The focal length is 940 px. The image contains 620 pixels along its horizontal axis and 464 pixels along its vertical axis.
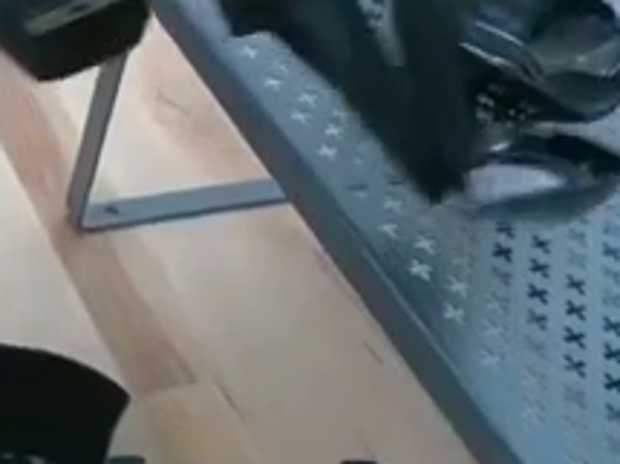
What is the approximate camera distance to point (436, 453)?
40.7 cm

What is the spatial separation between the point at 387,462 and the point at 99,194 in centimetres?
18.5

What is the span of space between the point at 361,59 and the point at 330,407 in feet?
0.681

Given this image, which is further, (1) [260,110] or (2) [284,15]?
(1) [260,110]

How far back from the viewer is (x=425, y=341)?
0.256 metres

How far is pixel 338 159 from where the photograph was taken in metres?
0.292

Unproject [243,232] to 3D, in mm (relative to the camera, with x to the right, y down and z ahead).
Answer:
(-33, 0, 466)

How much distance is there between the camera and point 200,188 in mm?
477

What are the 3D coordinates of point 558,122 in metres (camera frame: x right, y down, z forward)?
(0.079, -0.035, 0.332)

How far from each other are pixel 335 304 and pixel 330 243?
0.175m

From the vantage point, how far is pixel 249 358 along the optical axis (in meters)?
0.406

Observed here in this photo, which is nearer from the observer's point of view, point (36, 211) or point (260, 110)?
point (260, 110)

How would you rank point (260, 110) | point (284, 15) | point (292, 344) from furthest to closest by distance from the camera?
point (292, 344) > point (260, 110) > point (284, 15)

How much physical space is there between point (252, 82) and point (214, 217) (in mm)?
173

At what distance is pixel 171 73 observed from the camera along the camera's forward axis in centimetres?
54.7

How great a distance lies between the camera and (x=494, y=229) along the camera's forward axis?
0.301m

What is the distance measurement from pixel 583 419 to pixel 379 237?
0.072 m

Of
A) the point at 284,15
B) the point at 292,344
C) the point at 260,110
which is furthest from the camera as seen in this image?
the point at 292,344

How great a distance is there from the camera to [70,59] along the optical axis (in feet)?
0.853

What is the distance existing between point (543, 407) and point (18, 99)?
0.331 metres

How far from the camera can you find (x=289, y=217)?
487 millimetres

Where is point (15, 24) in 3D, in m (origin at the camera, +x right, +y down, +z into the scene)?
(-0.074, -0.052, 0.234)

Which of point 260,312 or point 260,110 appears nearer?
point 260,110
